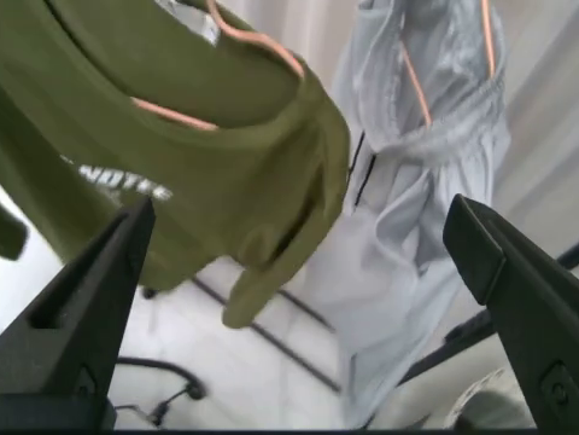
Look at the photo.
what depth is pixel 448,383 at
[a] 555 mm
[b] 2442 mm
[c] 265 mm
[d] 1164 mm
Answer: d
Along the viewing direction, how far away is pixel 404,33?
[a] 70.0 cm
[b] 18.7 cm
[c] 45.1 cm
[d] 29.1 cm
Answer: c
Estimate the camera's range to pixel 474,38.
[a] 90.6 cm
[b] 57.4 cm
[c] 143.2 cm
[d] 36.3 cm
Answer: d
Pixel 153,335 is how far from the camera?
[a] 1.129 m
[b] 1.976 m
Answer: a
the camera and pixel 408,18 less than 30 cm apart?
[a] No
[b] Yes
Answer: a
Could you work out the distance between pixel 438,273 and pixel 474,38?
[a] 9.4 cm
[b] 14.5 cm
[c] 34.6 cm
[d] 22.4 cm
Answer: d
